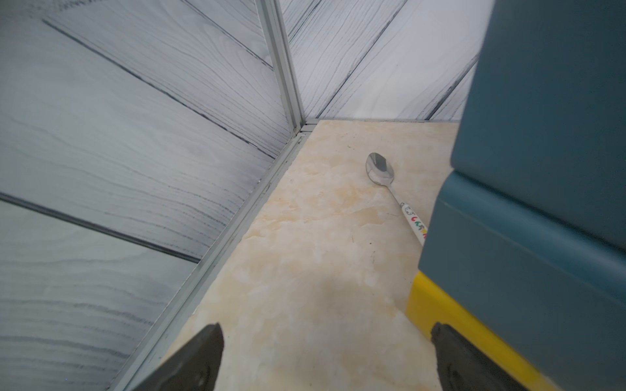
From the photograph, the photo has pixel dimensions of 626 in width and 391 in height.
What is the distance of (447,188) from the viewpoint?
96mm

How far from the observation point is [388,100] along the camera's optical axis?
0.421 m

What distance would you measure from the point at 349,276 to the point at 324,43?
378mm

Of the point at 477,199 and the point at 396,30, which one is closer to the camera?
the point at 477,199

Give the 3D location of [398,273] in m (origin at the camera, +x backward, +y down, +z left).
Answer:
(-0.214, 0.068, -0.081)

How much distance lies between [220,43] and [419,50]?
308mm

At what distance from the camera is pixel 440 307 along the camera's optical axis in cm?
13.3

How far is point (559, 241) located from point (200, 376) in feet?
0.423

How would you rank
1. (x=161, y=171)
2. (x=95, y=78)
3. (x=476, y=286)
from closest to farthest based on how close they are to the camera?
(x=476, y=286) → (x=95, y=78) → (x=161, y=171)

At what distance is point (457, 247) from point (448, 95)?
1.246 feet

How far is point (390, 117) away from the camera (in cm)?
43.9

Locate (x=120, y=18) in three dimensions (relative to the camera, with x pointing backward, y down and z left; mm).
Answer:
(-220, -171, 196)

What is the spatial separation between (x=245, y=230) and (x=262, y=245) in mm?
67

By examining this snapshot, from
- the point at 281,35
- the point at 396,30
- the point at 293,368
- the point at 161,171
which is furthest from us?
the point at 281,35

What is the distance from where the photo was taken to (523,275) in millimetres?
82

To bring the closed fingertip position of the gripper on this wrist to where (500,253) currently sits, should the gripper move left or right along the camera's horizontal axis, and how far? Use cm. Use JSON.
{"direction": "right", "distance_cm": 7.2}

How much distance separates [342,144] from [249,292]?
26.0 centimetres

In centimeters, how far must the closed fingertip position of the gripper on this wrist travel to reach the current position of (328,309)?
11.6

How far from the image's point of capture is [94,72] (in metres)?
0.205

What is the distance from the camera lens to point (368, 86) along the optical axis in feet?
1.366

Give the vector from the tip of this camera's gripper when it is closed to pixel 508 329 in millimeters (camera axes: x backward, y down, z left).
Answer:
(-2, 4, -86)

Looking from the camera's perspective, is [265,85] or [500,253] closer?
[500,253]

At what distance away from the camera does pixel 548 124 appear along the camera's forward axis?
60 mm

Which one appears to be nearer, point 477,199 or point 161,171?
point 477,199

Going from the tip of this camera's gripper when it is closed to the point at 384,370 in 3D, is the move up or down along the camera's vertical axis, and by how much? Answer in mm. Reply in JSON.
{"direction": "down", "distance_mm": 71}

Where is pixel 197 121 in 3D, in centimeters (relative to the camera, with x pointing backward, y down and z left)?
(-29.9, -10.0, 16.2)

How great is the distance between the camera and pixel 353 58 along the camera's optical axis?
1.286ft
